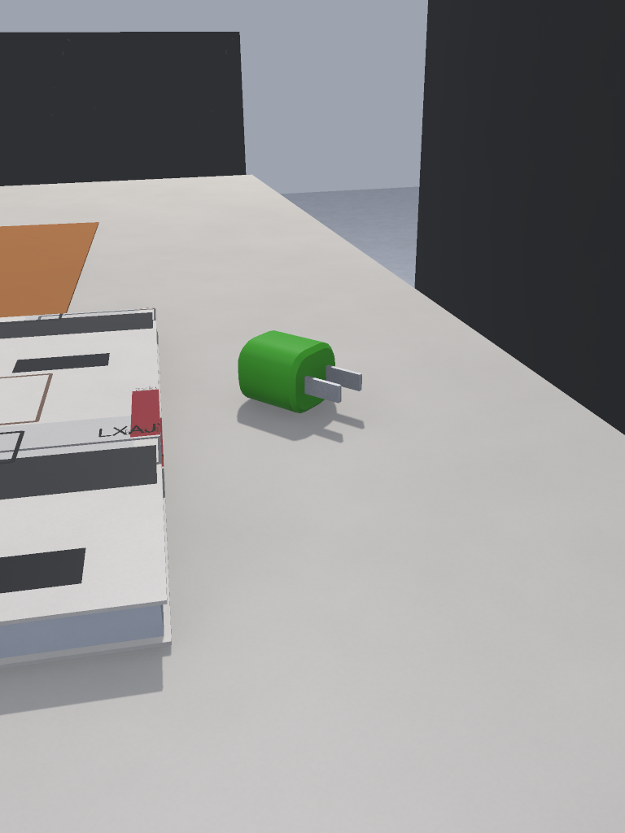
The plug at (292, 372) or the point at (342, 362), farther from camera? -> the point at (342, 362)
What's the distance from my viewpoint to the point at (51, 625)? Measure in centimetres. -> around 16.1 centimeters
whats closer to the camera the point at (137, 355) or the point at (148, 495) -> the point at (148, 495)
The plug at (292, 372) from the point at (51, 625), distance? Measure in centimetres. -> around 12.8 centimeters
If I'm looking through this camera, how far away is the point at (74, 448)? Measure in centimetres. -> around 22.5 centimeters
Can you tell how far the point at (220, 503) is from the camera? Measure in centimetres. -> around 22.1 centimeters
